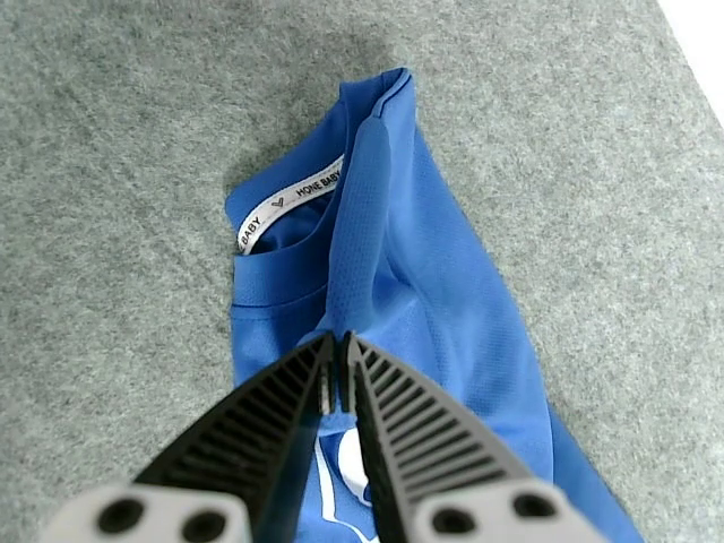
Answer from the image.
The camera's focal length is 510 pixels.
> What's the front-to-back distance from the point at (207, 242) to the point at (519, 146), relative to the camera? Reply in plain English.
Roughly 41 mm farther from the camera.
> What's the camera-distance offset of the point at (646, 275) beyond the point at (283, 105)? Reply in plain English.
My estimate is 47 mm.
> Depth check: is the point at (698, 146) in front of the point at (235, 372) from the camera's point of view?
no
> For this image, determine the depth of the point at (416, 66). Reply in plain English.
Approximately 249 mm.
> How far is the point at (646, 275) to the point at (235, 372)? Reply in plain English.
About 221 mm.
